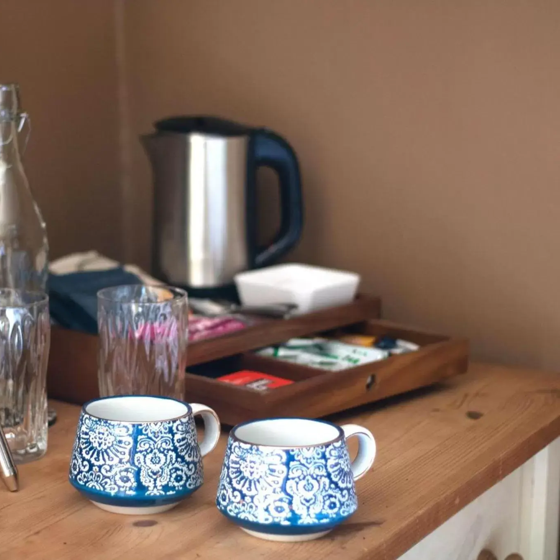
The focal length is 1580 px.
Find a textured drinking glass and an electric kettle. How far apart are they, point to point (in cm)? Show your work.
Textured drinking glass: pixel (9, 368), depth ≈ 142.8 cm
Electric kettle: pixel (216, 202), depth ≈ 170.0 cm
Difference in the image plane ≈ 25.9 cm
Depth difference = 170.0 - 142.8 = 27.2 cm
Straight-line distance = sqrt(difference in the image plane^2 + depth difference^2) = sqrt(25.9^2 + 27.2^2) = 37.6 cm
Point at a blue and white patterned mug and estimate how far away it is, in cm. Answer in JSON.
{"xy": [291, 477], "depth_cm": 120.2}
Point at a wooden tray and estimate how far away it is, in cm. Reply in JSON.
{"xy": [258, 334], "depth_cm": 156.8}
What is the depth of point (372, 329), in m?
1.680
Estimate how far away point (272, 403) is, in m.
1.414
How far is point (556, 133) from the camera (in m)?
1.609
